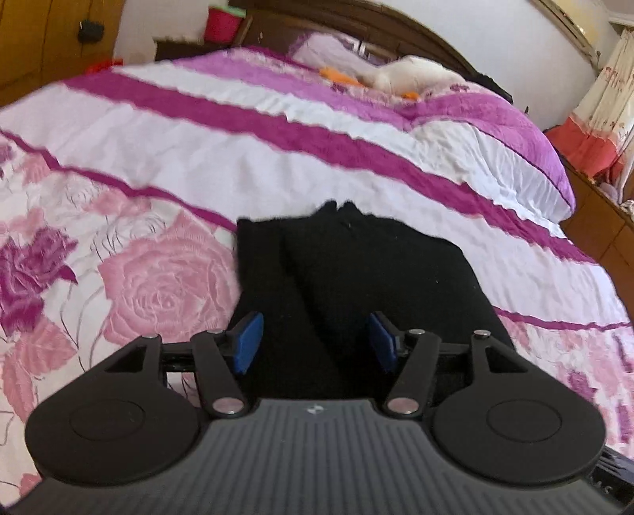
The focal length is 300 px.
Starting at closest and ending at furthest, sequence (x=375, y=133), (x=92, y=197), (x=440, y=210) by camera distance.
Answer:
(x=92, y=197), (x=440, y=210), (x=375, y=133)

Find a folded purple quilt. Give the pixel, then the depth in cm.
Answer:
(495, 131), 76.1 cm

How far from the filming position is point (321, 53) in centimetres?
146.5

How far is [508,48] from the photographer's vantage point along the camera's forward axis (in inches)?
57.83

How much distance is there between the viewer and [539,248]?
468 mm

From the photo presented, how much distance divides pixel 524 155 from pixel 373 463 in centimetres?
101.4

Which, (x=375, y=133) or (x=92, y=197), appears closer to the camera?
(x=92, y=197)

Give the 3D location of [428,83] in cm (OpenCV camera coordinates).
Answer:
(52.5, -78.0, 117.2)

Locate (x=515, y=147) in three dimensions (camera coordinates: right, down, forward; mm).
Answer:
(627, -319, 744)

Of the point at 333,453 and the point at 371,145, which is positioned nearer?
the point at 333,453

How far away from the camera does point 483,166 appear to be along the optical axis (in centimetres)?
69.5

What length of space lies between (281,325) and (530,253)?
496mm

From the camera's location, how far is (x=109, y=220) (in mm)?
194

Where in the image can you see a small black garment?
[357, 269]

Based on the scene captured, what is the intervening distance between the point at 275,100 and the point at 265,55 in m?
0.942

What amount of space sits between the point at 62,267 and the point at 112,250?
4.0 centimetres

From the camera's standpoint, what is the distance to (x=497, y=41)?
145.1 cm

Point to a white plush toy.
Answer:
(412, 73)

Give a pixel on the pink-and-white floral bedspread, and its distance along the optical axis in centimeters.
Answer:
(167, 285), 17.2 centimeters

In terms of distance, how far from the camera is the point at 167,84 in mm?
540

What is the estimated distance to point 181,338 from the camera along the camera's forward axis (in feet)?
0.497
